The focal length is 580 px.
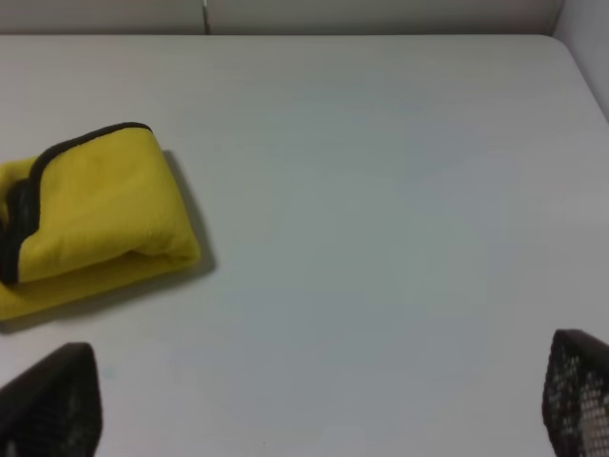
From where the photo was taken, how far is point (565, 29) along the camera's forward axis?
675 mm

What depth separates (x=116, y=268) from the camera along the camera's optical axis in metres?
0.44

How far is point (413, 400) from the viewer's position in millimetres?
391

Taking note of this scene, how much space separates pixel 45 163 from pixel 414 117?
1.113 ft

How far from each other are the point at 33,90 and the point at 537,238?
48.9 cm

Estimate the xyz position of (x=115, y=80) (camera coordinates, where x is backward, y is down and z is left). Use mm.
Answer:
(-591, -150, 193)

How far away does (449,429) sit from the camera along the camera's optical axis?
379 mm

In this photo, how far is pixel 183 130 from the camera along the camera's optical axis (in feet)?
1.80

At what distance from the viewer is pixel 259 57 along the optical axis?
0.63 m

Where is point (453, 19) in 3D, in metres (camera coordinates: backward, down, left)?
(-0.670, -0.240, -0.168)

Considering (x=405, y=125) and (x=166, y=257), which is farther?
(x=405, y=125)

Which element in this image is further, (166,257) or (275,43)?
(275,43)

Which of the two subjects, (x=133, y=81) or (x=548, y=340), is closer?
(x=548, y=340)

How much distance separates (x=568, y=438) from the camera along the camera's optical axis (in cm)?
11.9

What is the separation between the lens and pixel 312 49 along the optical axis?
64.0 cm

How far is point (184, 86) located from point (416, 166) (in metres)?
0.25

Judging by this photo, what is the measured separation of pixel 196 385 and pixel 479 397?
0.19 metres
